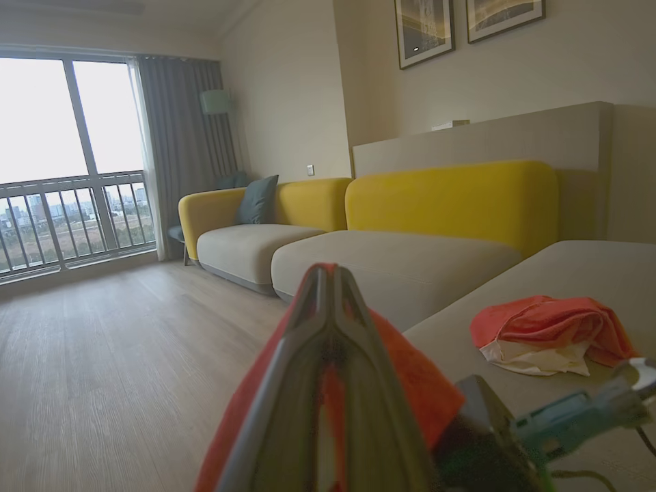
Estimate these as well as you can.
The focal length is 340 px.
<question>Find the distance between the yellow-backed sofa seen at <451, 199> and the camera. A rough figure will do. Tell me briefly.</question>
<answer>Depth: 157 cm.</answer>
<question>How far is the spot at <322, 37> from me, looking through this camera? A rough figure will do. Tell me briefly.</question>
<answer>Estimated at 247 cm.</answer>
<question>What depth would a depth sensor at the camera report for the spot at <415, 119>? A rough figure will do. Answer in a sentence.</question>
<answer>The spot at <415, 119> sits about 240 cm away.</answer>
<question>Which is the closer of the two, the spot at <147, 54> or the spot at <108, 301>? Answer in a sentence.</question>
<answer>The nearer one is the spot at <108, 301>.</answer>
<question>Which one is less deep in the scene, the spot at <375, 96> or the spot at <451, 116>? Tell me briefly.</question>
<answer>Should be the spot at <451, 116>.</answer>
